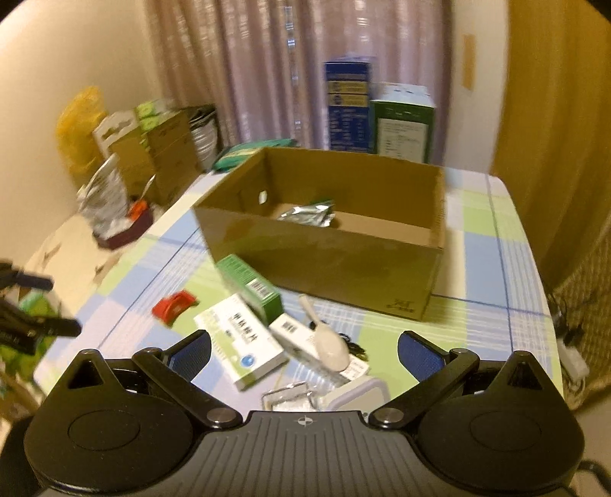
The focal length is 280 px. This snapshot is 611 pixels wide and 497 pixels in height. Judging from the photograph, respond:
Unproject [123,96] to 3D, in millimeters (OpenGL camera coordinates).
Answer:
(-1214, 1142, -1459)

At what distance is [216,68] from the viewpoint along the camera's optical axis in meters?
1.26

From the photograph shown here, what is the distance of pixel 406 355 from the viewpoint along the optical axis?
11.5 centimetres

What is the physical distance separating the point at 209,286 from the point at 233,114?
1352 mm

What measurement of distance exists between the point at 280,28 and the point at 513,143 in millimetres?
1179

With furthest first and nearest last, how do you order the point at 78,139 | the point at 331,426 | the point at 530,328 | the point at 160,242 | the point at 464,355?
the point at 78,139
the point at 160,242
the point at 530,328
the point at 464,355
the point at 331,426

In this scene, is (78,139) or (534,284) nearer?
(534,284)

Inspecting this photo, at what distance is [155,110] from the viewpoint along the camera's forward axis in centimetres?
116.0

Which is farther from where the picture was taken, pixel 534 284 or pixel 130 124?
pixel 130 124

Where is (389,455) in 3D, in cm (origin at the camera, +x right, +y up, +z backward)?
(1.7, -3.6, -4.4)

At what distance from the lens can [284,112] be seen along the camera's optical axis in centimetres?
137.0

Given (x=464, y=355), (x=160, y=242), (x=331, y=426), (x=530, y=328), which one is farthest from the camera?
(x=160, y=242)

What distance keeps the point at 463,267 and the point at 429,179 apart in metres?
0.15

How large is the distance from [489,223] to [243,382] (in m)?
0.53

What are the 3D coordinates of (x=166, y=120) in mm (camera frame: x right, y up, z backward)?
(-635, 679, -1153)

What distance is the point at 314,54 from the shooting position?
1146mm

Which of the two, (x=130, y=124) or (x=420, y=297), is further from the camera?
(x=130, y=124)

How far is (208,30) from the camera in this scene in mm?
1113

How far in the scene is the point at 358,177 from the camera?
47.5cm

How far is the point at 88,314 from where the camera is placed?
0.42 meters

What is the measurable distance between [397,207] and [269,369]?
0.35 metres

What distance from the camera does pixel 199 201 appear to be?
42.1 centimetres

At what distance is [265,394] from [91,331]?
1.104ft
